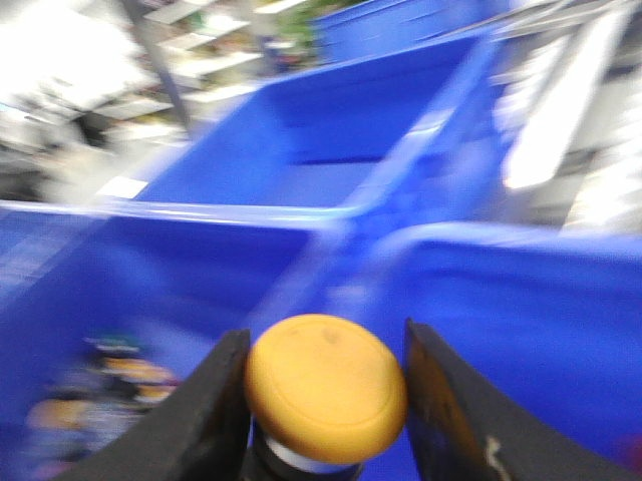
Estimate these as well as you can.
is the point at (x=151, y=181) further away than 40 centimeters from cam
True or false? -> True.
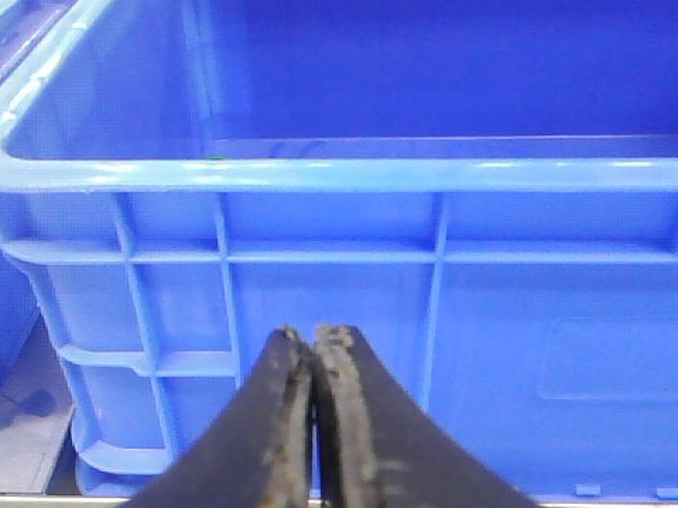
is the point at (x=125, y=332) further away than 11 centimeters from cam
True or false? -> True.
